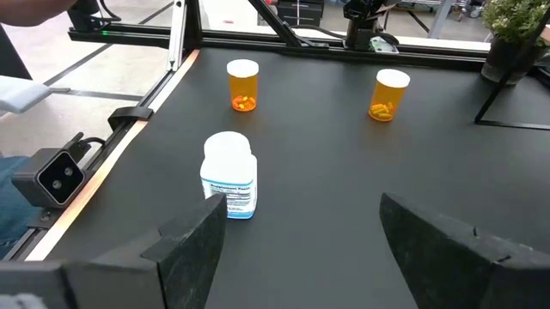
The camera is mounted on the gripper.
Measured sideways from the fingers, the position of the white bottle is 5 centimetres to the left.
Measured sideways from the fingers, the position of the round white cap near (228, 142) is 5 centimetres to the left.
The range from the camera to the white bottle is 24 centimetres.
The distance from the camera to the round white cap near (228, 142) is 25 centimetres.
